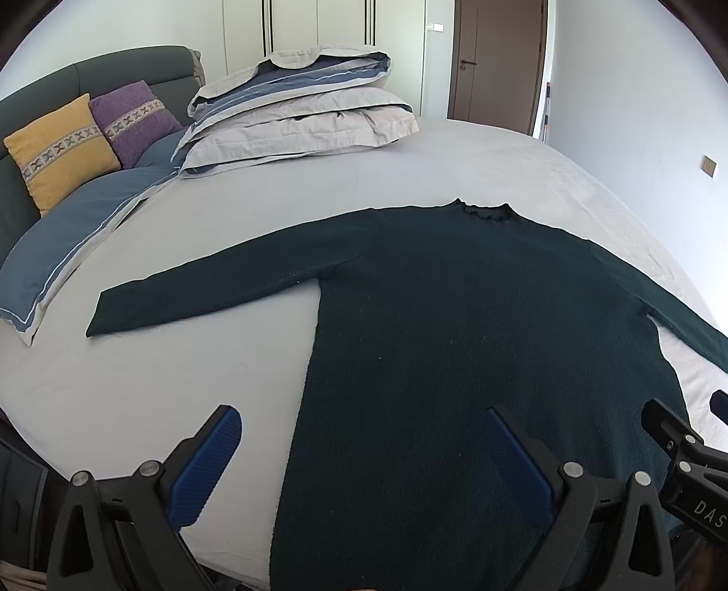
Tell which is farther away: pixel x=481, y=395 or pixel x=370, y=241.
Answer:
pixel x=370, y=241
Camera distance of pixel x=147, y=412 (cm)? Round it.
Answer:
~22 cm
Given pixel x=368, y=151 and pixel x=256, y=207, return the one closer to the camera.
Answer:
pixel x=256, y=207
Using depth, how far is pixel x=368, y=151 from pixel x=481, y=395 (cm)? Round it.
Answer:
~74 cm
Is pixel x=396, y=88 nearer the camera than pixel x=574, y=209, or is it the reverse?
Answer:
pixel x=574, y=209
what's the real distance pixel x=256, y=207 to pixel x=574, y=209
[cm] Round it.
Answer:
~73 cm
